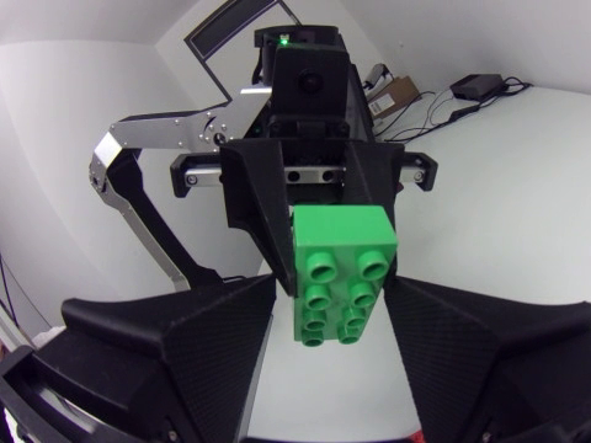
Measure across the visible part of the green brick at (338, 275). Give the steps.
Real size: about 2.8 cm
Edge pixels: (297, 275), (385, 275)
Apparent size = 385 - 297 = 88 px
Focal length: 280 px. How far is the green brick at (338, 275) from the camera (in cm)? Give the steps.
Depth = focal length * real size / apparent size = 280 * 2.8 / 88 = 8.9 cm
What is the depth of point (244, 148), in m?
0.13
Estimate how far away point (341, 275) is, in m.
0.09
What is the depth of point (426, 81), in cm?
171.8
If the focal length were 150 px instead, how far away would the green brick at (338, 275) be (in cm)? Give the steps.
Depth = focal length * real size / apparent size = 150 * 2.8 / 88 = 4.8 cm
